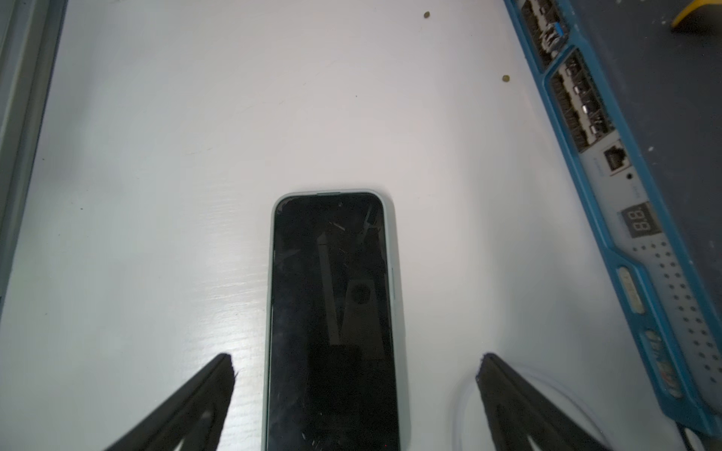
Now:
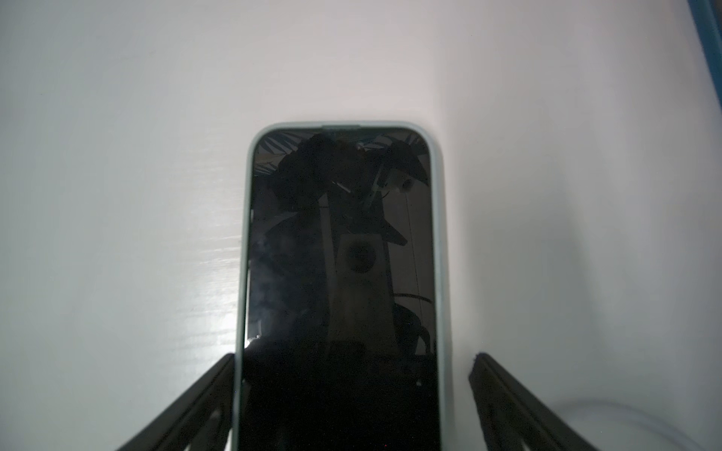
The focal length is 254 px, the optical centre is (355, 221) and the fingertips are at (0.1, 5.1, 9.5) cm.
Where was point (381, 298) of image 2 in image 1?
[374, 320]
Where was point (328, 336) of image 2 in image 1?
[331, 341]
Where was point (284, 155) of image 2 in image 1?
[293, 214]
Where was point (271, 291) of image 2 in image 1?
[288, 308]
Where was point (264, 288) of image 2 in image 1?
[284, 307]
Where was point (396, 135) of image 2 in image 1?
[362, 198]
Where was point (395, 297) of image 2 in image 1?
[380, 317]
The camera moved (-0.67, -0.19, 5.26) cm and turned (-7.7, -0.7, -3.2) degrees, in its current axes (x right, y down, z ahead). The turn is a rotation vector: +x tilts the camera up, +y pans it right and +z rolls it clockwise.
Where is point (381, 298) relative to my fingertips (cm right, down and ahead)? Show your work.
In image 1: (374, 320)
Lens distortion: small, but non-square pixels can throw off triangulation
Estimated depth ≈ 9.4 cm
Right of the camera ≈ 1.0 cm
Down from the camera ≈ 2.7 cm
Offset = (right, down, depth) − fingertips = (1.0, 2.7, 9.4) − (0.1, 5.1, 9.5) = (0.9, -2.4, -0.1) cm
Is that point where the fingertips would close? no
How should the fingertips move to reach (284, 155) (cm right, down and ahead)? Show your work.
In image 1: (293, 214)
Lens distortion: small, but non-square pixels can throw off triangulation
Estimated depth ≈ 10.1 cm
Right of the camera = (x − centre x) × depth / focal length = (284 − 355) × 10.1 / 254 = -2.8 cm
Down from the camera = (y − centre y) × depth / focal length = (155 − 221) × 10.1 / 254 = -2.6 cm
Offset = (right, down, depth) − fingertips = (-2.8, -2.6, 10.1) − (0.1, 5.1, 9.5) = (-2.9, -7.7, 0.6) cm
Is that point where the fingertips would close? no
